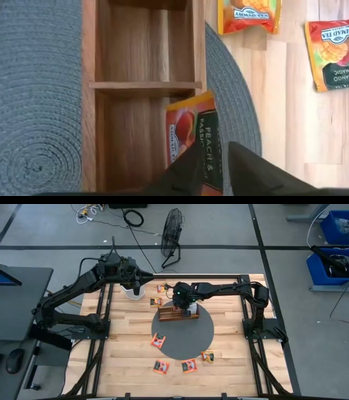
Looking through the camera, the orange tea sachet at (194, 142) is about 10.1cm away.
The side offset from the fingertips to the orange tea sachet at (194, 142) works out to 1.2cm left.
